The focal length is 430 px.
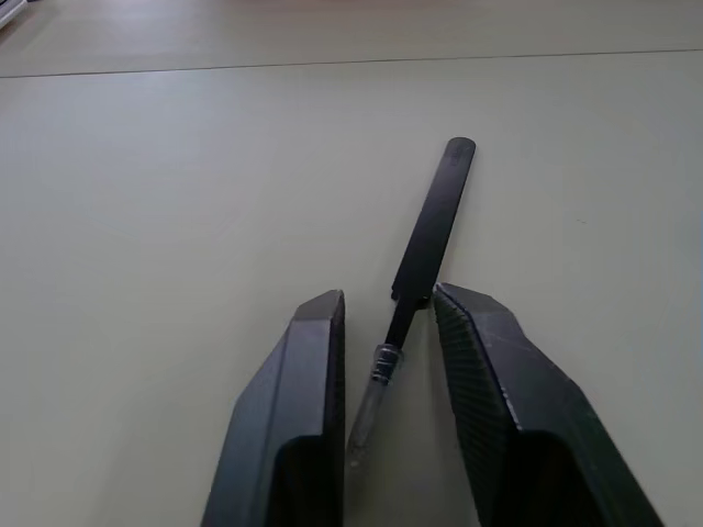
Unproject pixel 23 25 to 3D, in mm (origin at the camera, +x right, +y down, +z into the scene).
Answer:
(-163, -118, 213)

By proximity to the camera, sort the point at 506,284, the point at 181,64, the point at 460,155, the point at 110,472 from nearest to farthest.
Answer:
1. the point at 110,472
2. the point at 506,284
3. the point at 460,155
4. the point at 181,64

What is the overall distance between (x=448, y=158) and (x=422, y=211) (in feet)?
0.08

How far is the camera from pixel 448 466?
0.08 meters

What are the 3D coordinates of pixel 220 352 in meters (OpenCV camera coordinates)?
(-0.029, 0.020, 0.097)

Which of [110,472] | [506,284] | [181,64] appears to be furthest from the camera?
[181,64]

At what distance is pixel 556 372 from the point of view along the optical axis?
0.06m

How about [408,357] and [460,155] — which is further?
[460,155]

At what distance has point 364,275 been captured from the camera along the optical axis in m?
0.11

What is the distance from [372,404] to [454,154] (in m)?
0.09

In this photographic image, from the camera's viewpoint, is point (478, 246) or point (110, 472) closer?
point (110, 472)

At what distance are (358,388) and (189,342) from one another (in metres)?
0.04

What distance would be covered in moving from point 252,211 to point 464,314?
7.1 cm

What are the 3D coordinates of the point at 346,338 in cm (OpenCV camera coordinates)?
(-0.1, 1.7, 9.8)

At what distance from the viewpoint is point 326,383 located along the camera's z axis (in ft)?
0.21

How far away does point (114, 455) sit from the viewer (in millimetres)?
85

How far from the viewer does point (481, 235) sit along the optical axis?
0.378 ft

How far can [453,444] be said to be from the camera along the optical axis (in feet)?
0.28

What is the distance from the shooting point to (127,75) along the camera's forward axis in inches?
7.10

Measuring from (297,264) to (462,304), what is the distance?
47 mm

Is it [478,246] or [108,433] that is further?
[478,246]

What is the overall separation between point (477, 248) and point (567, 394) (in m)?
0.06

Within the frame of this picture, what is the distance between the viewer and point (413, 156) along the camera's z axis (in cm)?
13.8
